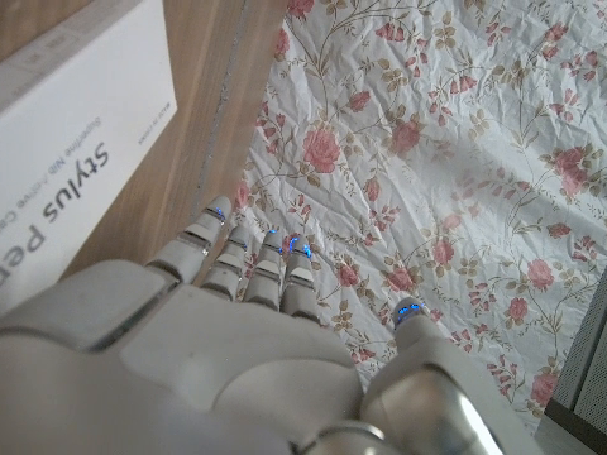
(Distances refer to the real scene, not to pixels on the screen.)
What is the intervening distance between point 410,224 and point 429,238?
1.95 inches

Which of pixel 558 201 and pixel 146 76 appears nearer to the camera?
pixel 146 76

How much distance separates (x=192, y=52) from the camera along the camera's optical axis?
211mm

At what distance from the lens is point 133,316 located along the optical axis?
63mm

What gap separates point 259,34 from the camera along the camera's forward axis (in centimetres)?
40.0

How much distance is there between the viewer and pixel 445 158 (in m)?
0.595

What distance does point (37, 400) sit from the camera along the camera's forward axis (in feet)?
0.141

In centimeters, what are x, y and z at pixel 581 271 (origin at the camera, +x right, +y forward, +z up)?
(61.0, 64.1, -9.0)

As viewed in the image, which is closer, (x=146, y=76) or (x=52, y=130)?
(x=52, y=130)

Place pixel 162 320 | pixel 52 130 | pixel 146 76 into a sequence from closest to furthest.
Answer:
1. pixel 162 320
2. pixel 52 130
3. pixel 146 76

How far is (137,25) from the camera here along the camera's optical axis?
0.391 ft

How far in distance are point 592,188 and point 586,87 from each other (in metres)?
0.192

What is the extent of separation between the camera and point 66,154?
99 millimetres

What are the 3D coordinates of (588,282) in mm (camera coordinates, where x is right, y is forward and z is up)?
(629, 644, -114)

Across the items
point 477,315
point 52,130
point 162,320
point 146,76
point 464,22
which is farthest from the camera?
point 477,315

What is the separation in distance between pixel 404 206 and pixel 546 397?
1.784ft

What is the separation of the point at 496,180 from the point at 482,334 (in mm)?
313

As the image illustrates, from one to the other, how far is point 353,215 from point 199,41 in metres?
0.430

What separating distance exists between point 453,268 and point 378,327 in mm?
198

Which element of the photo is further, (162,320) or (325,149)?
(325,149)

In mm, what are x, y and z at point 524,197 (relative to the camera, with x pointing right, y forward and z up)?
(464, 615, 57)

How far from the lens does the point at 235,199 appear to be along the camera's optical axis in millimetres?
563

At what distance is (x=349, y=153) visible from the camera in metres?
0.585
